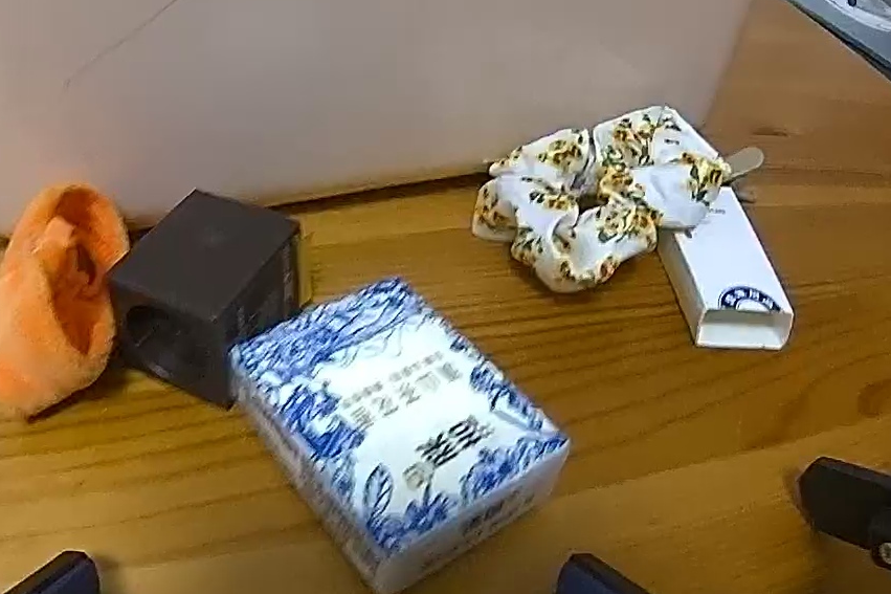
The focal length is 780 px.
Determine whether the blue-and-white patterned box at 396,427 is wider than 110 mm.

No.

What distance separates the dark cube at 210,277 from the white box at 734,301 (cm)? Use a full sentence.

The real-world distance between the dark cube at 210,277 and the white box at 734,301 is approximately 13.9 cm.

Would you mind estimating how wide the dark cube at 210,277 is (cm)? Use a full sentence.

The span of the dark cube at 210,277 from edge to edge is 3.6 cm.

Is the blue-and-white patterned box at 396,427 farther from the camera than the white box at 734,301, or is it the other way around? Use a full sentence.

Of the blue-and-white patterned box at 396,427 and the white box at 734,301, the one farther from the camera is the white box.

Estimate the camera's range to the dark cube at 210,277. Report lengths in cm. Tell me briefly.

The depth of the dark cube at 210,277 is 17.2 cm.

